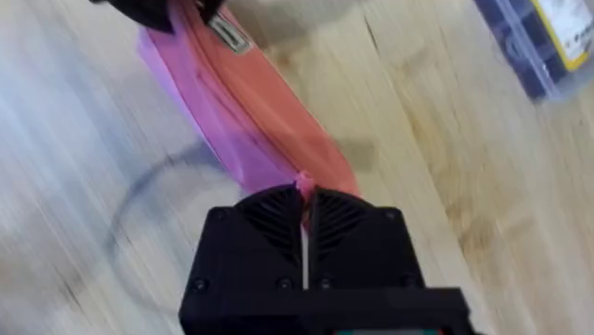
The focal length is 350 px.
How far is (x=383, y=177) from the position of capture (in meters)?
0.334

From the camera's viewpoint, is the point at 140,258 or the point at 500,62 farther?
the point at 500,62

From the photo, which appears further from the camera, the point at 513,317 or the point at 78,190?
the point at 513,317

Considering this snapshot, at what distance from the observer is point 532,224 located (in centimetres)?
36.9

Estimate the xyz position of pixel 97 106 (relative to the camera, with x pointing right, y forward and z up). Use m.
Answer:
(-0.163, 0.284, 0.050)

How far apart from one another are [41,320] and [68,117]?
174 mm

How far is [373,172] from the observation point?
1.087ft

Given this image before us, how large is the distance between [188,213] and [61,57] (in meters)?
0.161

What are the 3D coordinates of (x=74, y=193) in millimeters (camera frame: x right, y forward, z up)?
(-186, 290, -22)

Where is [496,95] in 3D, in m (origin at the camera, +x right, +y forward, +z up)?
(0.201, 0.343, 0.072)

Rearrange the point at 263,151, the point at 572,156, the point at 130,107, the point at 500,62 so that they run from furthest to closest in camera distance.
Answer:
1. the point at 572,156
2. the point at 500,62
3. the point at 130,107
4. the point at 263,151

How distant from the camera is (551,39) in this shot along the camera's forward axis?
0.305 meters

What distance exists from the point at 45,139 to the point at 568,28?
0.459 metres

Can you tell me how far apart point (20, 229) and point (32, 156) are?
0.062 metres

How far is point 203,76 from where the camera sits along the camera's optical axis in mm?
208

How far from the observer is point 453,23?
1.065ft

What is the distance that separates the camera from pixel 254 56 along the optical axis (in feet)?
0.846

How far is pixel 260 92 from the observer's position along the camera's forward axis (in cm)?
25.1

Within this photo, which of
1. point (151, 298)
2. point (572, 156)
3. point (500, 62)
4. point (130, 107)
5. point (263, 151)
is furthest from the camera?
point (572, 156)

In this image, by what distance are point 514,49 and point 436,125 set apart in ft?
0.319

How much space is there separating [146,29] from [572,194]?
447mm

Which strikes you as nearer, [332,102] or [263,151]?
[263,151]

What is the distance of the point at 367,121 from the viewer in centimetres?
32.4
